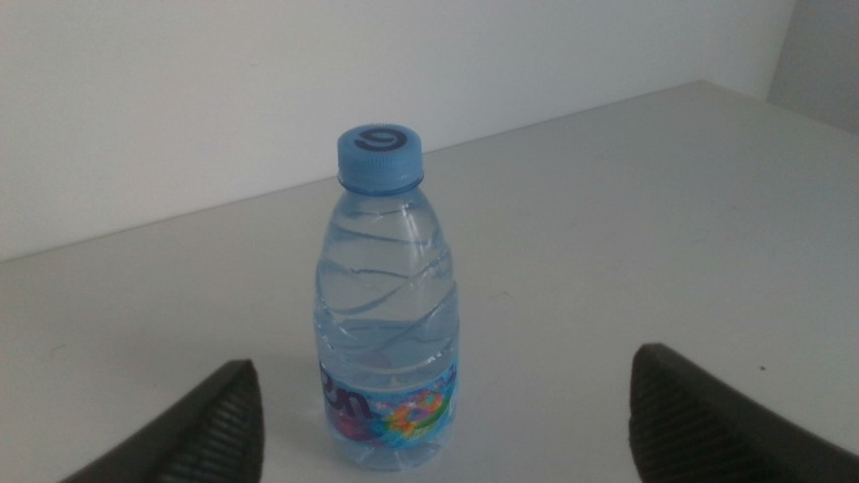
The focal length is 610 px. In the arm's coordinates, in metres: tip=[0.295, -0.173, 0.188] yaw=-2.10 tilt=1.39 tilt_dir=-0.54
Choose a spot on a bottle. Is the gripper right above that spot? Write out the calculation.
Bottle: at (385, 313)
Spot straight below the gripper: below the picture
Offset right in the picture ≈ -0.018 m
Offset up in the picture ≈ 0.109 m
Picture right, in the arm's axes = (cos(yaw), sin(yaw)) = (cos(-2.10), sin(-2.10)) = (-0.505, -0.863)
Picture up, in the arm's axes = (-sin(yaw), cos(yaw)) = (0.863, -0.505)
Move = offset right × picture right + offset up × picture up = -0.018 × (-0.505, -0.863) + 0.109 × (0.863, -0.505) = (0.103, -0.040) m
New position = tip + move = (0.295, -0.173) + (0.103, -0.040) = (0.398, -0.213) m
Distance to move = √(0.103² + (-0.040)²) = 0.110 m
Lined up (within 0.02 m)? 0.110 ≥ 0.02, so no
